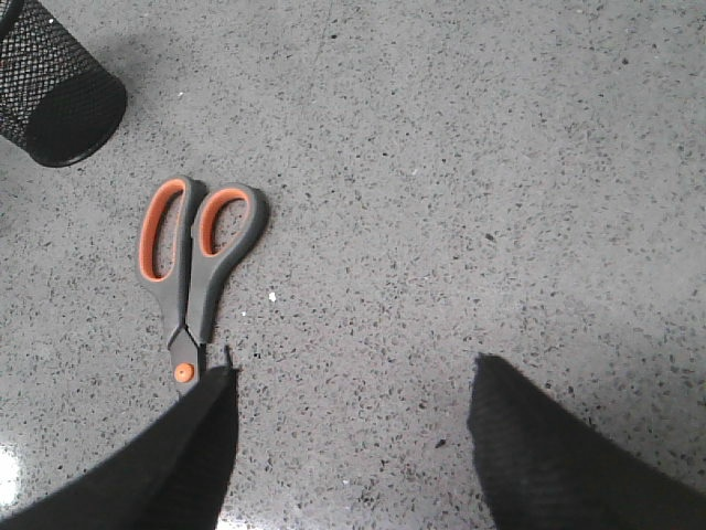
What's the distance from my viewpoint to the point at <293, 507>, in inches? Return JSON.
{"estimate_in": 9.6}

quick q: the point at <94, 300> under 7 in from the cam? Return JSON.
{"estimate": false}

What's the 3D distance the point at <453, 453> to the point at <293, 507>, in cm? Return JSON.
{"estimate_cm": 7.6}

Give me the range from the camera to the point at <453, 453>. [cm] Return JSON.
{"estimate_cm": 23.3}

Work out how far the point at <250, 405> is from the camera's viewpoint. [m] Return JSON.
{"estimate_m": 0.267}

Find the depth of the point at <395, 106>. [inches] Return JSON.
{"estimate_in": 12.4}

